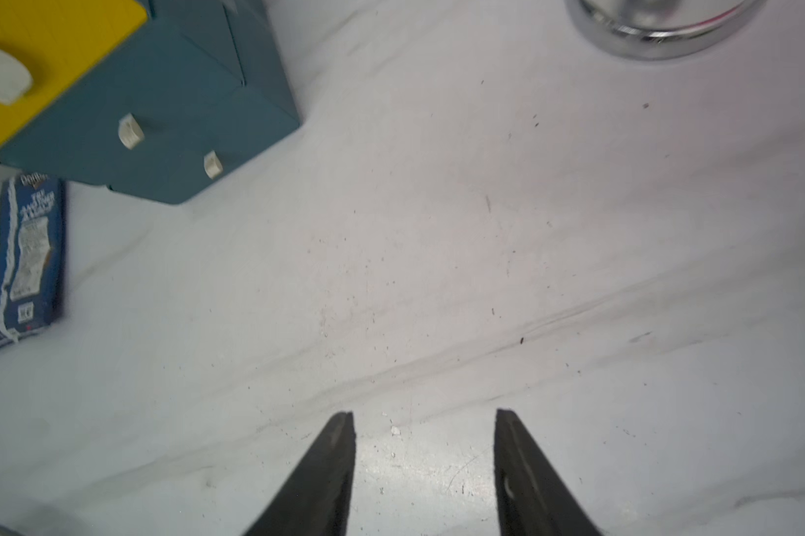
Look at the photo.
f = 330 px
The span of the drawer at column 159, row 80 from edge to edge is 7.8 cm.
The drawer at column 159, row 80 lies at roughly 24.7 cm from the camera.
